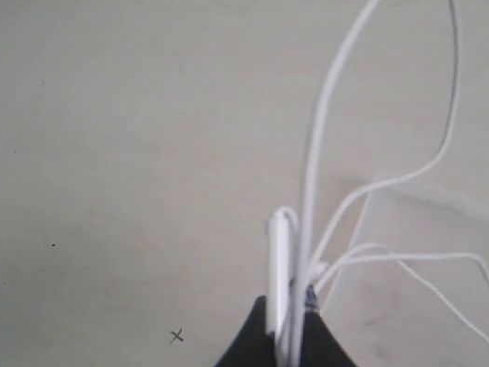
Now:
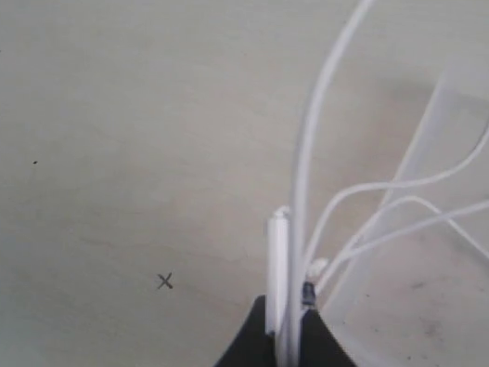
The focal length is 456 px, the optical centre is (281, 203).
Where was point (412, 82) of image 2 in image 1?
[356, 179]
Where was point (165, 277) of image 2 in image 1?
[176, 332]
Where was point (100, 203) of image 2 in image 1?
[116, 276]
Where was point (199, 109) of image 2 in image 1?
[197, 198]
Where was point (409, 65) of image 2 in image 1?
[353, 168]
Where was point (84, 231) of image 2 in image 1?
[102, 300]
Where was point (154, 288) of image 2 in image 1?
[168, 342]
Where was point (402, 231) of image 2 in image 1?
[356, 285]
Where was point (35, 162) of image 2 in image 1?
[53, 244]
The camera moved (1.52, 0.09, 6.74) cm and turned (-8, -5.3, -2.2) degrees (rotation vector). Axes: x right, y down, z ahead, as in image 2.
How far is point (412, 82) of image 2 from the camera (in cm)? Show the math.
In image 1: (356, 179)
Lens distortion: small
Without the rotation = (356, 179) rotated by (8, 5.3, 2.2) degrees = (404, 117)
Shift in y = 117 - 82 = 35 px
Pixels from centre = 117 - 203 = -86 px
Depth = (focal length * move down - pixels from centre * move ahead) / shift = (456 * 0.09 - (-86) * 6.74) / 35 = (41.04 - (-579.64)) / 35 = 620.68 / 35 = 17.7 cm
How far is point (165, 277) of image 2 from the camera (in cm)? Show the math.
In image 1: (176, 332)
Lens distortion: small
Without the rotation = (176, 332) rotated by (8, 5.3, 2.2) degrees = (219, 261)
Shift in x = 219 - 165 = 54 px
Pixels from centre = 219 - 281 = -62 px
Depth = (focal length * move right - pixels from centre * move ahead) / shift = (456 * 1.52 - (-62) * 6.74) / 54 = (693.12 - (-417.88)) / 54 = 1111 / 54 = 20.6 cm
